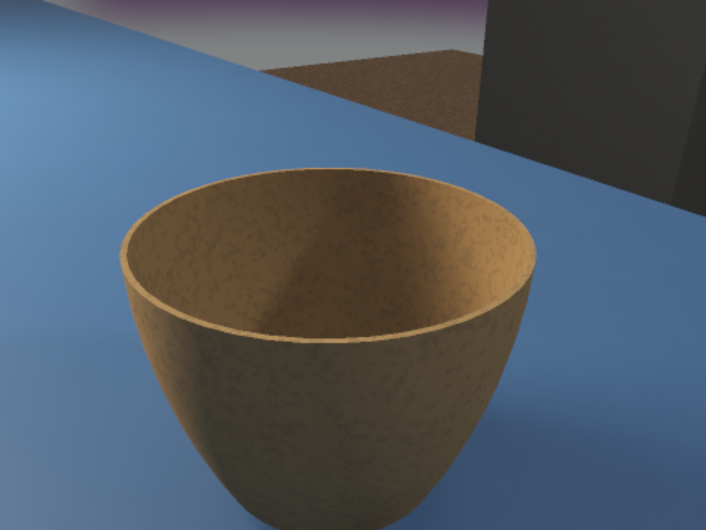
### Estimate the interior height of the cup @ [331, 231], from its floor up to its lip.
6.0cm

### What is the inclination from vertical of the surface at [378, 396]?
7°

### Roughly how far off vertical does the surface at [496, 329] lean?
3°

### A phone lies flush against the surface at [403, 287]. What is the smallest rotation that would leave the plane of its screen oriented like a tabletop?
76°

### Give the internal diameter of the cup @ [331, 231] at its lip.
8.9cm

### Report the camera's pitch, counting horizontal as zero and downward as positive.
27°

